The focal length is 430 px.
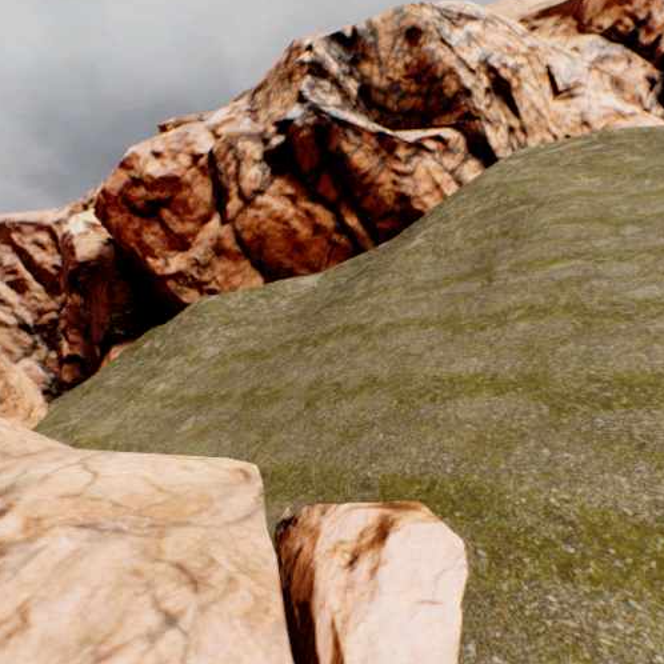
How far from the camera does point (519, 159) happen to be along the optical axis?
25539 millimetres

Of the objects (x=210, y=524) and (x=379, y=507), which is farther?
(x=210, y=524)

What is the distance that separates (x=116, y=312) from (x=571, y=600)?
34.0 meters

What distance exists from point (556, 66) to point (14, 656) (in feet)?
145

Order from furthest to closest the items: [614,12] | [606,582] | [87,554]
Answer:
1. [614,12]
2. [87,554]
3. [606,582]

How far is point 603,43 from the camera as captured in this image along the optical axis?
37.8m

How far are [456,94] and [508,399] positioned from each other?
2476 centimetres

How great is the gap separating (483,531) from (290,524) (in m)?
3.18

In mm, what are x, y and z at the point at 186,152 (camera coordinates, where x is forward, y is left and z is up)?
(29135, 9542, 11603)

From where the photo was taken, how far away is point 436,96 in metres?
26.9

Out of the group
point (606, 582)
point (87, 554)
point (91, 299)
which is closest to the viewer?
point (606, 582)

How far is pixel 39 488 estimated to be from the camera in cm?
730

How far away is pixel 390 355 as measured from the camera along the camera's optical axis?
37.3 feet

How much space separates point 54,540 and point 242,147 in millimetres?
25534

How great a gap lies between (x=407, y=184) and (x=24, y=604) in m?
25.3

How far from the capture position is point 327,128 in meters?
25.3

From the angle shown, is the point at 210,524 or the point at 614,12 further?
the point at 614,12

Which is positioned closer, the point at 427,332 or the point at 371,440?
the point at 371,440

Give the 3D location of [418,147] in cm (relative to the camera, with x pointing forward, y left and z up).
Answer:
(2575, -502, 1061)

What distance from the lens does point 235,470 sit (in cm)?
916

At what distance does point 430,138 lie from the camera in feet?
84.8

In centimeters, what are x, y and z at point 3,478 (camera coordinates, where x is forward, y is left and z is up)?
(779, 611, -274)

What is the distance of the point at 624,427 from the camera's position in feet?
19.5
